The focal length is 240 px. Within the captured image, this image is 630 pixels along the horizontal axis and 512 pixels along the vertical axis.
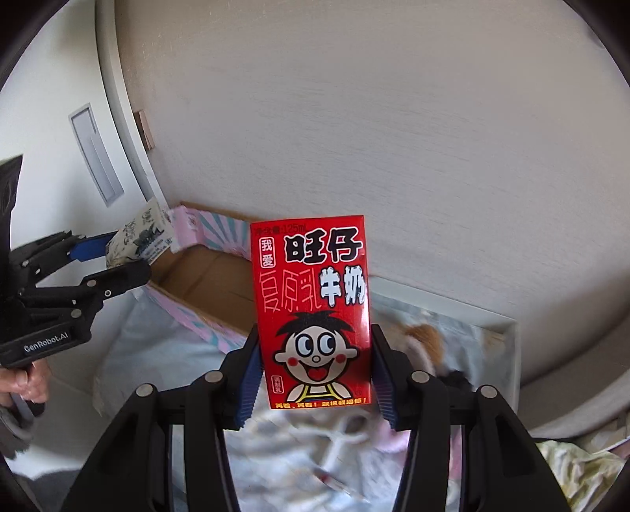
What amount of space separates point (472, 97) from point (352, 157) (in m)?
0.151

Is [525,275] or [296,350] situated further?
[525,275]

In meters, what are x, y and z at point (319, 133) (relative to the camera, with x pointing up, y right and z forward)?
(0.148, 0.001, 0.238)

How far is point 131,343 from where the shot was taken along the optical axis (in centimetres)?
31.2

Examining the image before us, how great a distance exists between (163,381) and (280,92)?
415 mm

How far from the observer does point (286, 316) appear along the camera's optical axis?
0.326ft

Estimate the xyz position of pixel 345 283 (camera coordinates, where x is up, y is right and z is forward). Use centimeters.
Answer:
(-0.7, 1.1, 10.0)

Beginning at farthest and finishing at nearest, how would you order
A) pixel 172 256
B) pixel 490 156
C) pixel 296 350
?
pixel 172 256 > pixel 490 156 > pixel 296 350

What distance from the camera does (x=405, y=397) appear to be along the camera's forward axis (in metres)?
0.069

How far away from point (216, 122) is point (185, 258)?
0.272m

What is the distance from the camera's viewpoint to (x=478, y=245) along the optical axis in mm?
257

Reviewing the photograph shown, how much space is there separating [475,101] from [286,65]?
0.199m

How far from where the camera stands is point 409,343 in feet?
0.918

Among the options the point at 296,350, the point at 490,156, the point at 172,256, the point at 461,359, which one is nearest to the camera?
the point at 296,350

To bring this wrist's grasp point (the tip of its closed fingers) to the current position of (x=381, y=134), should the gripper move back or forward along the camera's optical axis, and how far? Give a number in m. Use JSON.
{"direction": "forward", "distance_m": 0.087}

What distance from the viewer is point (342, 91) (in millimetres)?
197

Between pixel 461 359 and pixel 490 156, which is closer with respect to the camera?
pixel 490 156

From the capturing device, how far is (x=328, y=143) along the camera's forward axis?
9.60 inches

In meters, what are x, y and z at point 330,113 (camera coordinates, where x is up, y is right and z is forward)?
(0.163, 0.013, 0.218)

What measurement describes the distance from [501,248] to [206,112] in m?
0.430

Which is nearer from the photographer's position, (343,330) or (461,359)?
(343,330)

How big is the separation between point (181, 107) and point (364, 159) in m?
0.281

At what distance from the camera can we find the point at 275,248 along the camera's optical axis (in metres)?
0.099

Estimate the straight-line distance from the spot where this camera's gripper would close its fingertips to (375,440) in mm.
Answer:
204

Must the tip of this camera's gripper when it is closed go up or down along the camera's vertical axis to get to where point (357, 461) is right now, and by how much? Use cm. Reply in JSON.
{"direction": "down", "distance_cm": 19.1}

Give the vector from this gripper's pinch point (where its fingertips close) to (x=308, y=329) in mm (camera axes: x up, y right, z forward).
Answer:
(11, -5, -30)

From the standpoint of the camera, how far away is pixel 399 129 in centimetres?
20.6
